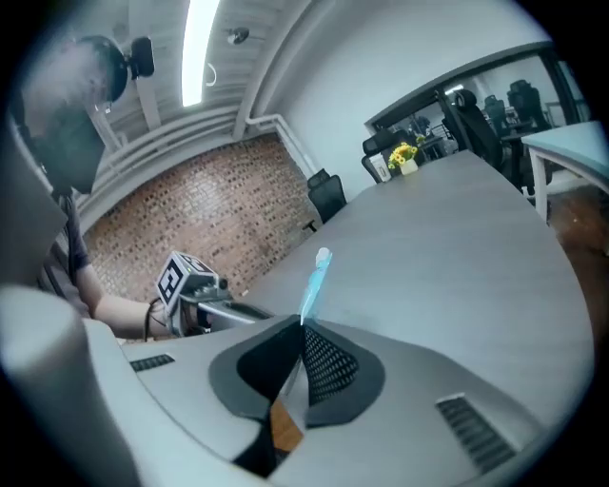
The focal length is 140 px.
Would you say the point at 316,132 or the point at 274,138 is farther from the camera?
the point at 274,138

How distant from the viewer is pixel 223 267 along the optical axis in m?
1.615

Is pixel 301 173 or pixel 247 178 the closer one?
pixel 247 178

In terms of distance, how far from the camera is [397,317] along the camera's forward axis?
153 millimetres

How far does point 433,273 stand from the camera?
166 mm

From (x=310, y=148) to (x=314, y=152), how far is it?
9.1cm

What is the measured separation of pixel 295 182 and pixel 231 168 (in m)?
1.042

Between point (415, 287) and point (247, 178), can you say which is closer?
point (415, 287)

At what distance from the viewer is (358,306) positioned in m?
0.207

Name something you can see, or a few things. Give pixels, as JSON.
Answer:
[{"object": "pale blue plastic pouch", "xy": [312, 284]}]

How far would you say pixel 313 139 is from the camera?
1.852m

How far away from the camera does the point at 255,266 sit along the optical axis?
1.829 meters

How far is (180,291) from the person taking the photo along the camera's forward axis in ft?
0.474

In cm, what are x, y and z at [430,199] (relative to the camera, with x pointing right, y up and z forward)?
(37.8, 12.6, 33.3)

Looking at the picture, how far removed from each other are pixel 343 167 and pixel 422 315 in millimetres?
2091

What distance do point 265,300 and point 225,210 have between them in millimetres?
1676

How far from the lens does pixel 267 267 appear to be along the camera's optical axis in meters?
1.918

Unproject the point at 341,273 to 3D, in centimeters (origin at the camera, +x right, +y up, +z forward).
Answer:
(8.7, -7.3, 31.8)
